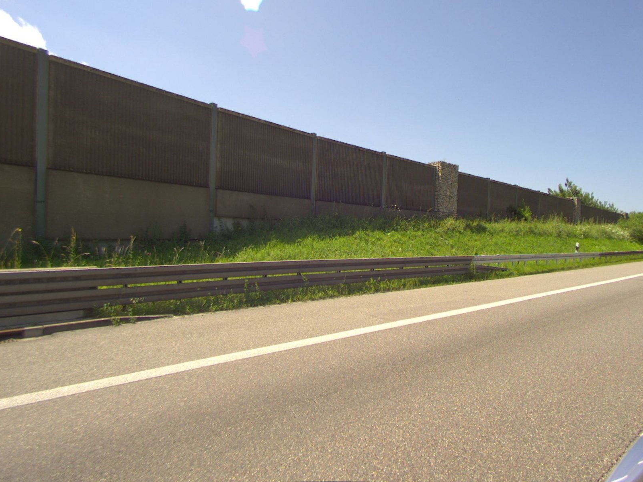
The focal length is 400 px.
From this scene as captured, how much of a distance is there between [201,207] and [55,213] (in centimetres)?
427

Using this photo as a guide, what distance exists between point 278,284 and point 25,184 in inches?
260

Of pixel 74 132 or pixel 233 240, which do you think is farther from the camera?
pixel 233 240

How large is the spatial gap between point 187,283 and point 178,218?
5551 millimetres

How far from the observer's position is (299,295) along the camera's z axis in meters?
9.49

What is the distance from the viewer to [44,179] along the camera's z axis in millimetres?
10267

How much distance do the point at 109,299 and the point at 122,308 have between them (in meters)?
0.51

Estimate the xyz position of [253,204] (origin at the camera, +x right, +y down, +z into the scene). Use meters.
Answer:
(-2.56, -1.32, 15.19)

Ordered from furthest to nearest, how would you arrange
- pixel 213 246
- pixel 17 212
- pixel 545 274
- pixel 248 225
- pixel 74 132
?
pixel 545 274 → pixel 248 225 → pixel 213 246 → pixel 74 132 → pixel 17 212

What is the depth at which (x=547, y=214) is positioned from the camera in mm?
36592

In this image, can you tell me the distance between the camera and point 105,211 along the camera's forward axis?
1133 centimetres

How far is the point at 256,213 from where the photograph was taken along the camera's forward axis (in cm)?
1534

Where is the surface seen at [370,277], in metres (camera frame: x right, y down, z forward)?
(1.41, 1.00, 11.30)

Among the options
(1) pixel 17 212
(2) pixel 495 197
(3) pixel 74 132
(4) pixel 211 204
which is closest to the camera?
(1) pixel 17 212

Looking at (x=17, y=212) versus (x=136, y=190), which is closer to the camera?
(x=17, y=212)

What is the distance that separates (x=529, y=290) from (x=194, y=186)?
35.8 feet

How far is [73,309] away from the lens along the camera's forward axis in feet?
22.6

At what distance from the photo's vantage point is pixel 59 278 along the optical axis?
6.77m

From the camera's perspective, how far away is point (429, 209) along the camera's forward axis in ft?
78.8

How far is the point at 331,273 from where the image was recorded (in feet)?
34.2

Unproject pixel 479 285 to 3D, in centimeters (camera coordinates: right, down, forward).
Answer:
(502, 135, 1248)

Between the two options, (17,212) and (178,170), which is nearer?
(17,212)

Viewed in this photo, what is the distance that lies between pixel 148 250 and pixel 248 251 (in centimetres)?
288
